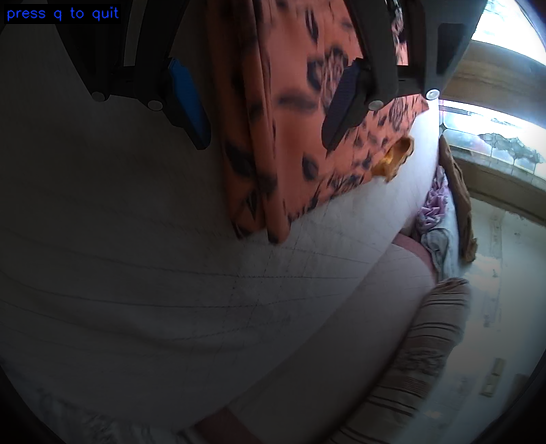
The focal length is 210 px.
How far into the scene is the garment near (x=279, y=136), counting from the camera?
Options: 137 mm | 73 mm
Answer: 137 mm
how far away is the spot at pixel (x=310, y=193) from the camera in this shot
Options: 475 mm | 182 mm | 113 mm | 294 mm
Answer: 182 mm
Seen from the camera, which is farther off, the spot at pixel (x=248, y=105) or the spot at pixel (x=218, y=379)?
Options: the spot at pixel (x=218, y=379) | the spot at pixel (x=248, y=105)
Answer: the spot at pixel (x=218, y=379)
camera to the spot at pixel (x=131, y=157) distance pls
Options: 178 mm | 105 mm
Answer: 105 mm
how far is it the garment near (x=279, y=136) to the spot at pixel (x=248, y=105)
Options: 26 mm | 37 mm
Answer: 37 mm
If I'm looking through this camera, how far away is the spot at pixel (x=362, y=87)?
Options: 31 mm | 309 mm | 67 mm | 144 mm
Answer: 67 mm
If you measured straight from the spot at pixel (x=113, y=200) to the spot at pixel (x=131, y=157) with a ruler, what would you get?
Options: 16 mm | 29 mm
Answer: 29 mm
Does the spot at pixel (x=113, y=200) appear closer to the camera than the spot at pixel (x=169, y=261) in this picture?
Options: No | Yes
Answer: Yes
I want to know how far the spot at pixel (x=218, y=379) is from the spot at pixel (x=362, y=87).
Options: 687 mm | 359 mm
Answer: 359 mm
